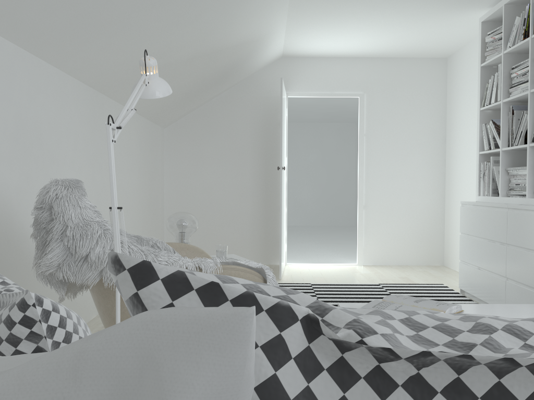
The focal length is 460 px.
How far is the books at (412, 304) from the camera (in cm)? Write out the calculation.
Opposite edges: (366, 304), (462, 309)
Actual size ≈ 32.2 cm
Apparent size = √((462 - 366)² + (309 - 304)²) = 96 px
Depth = focal length × actual size / apparent size = 460 × 32.2 / 96 = 154.3 cm
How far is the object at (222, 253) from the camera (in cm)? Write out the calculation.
Opposite edges: (221, 245), (222, 260)
Actual size ≈ 8.3 cm
Apparent size = √((222 - 221)² + (260 - 245)²) = 15 px
Depth = focal length × actual size / apparent size = 460 × 8.3 / 15 = 254.5 cm
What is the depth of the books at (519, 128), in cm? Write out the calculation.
Opposite edges: (512, 106), (511, 146)
Actual size ≈ 31.3 cm
Apparent size = √((512 - 511)² + (146 - 106)²) = 40 px
Depth = focal length × actual size / apparent size = 460 × 31.3 / 40 = 359.9 cm
